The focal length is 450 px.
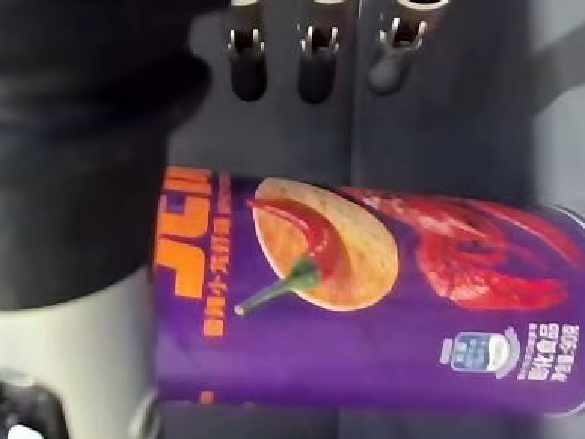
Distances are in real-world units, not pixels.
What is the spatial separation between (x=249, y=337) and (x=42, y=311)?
0.059 meters

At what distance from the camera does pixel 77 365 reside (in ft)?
0.213

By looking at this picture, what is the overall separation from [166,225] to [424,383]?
0.077 m

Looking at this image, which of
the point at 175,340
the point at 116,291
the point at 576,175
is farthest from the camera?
the point at 576,175

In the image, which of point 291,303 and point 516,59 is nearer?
point 291,303

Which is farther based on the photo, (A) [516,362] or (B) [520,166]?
(B) [520,166]

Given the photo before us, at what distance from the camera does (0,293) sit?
55 millimetres

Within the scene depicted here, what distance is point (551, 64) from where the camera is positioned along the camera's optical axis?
0.539 feet

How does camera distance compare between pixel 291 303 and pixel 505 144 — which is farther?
pixel 505 144

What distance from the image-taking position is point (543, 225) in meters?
0.142

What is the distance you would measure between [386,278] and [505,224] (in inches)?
1.70

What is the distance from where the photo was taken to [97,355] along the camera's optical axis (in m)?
0.066

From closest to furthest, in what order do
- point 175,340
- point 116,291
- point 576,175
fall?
1. point 116,291
2. point 175,340
3. point 576,175

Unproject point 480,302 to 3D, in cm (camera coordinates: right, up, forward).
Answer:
(4.7, -2.1, 12.4)

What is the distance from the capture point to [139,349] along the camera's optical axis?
7.2cm

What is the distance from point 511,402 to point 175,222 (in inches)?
4.09

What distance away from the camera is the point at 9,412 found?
68mm

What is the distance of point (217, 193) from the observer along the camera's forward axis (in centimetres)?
11.7

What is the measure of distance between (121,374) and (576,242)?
128 mm

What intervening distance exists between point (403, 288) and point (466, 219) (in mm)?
31

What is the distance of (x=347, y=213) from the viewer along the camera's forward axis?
12.4 cm

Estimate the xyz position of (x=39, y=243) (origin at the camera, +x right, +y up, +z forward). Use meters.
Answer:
(-0.030, -0.003, 0.052)

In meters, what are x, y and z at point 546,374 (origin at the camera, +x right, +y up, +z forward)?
(0.066, -0.040, 0.132)
